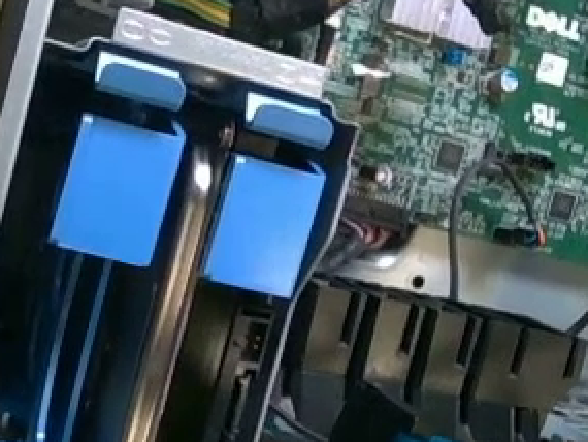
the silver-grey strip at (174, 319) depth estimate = 0.170 metres
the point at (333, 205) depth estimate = 0.172 metres
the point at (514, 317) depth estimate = 0.296 metres
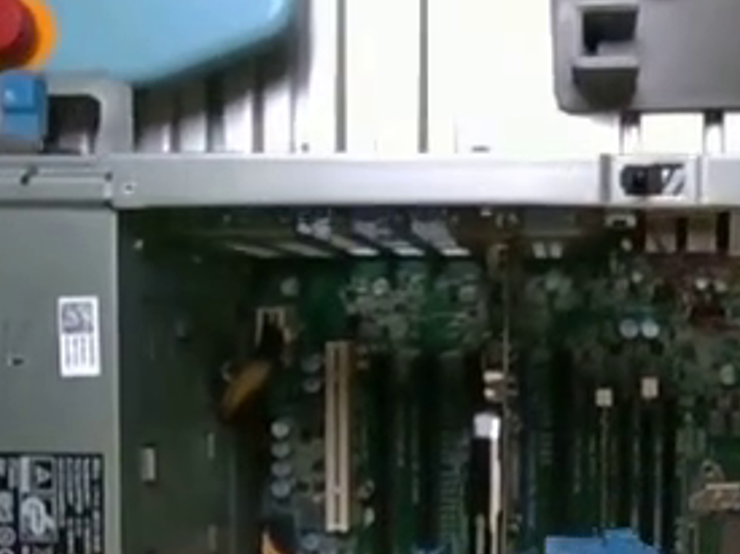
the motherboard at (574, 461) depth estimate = 0.472 metres
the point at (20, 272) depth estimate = 0.369 metres
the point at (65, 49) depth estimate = 0.502 metres
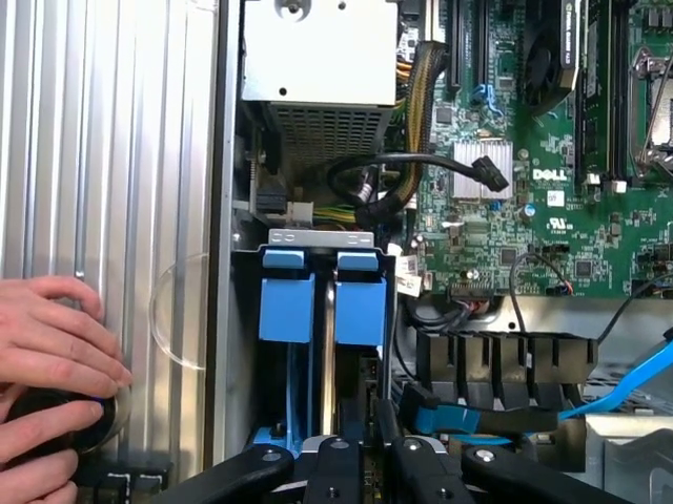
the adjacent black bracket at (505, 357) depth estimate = 0.239 metres
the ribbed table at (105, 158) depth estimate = 0.338 metres
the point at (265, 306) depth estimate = 0.174 metres
